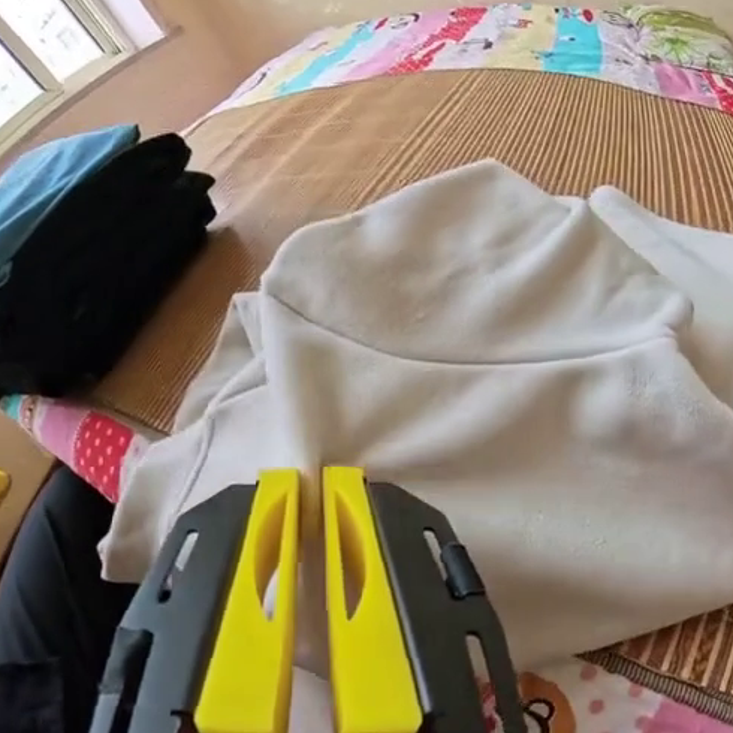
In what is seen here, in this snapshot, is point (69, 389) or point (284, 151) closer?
point (69, 389)

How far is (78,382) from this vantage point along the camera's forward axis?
18.39 inches

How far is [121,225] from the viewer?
17.99 inches

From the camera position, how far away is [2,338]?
338mm

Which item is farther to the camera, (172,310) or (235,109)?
(235,109)

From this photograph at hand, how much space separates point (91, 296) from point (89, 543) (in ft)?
0.938

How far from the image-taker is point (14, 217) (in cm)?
34.7

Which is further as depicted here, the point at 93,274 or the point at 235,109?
the point at 235,109

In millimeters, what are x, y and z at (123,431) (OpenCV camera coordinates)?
(-247, 57, 379)

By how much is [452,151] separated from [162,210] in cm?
38.1

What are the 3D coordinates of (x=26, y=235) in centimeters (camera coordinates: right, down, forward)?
(-34.2, -16.3, 34.8)

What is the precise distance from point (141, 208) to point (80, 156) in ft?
0.383

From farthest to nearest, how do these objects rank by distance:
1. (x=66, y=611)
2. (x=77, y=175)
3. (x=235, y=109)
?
1. (x=235, y=109)
2. (x=77, y=175)
3. (x=66, y=611)

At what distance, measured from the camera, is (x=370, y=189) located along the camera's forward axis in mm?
521

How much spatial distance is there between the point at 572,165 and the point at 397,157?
22.4 centimetres

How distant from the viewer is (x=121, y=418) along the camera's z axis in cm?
40.2

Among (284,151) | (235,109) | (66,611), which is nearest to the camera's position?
(66,611)

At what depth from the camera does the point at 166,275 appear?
0.532 m

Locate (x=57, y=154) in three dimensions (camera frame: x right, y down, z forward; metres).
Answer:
(-0.403, -0.327, 0.462)

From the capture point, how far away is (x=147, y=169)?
0.474m

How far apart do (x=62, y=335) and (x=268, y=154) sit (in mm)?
492

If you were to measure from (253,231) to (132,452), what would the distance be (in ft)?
1.099

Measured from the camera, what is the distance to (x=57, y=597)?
29.9 cm
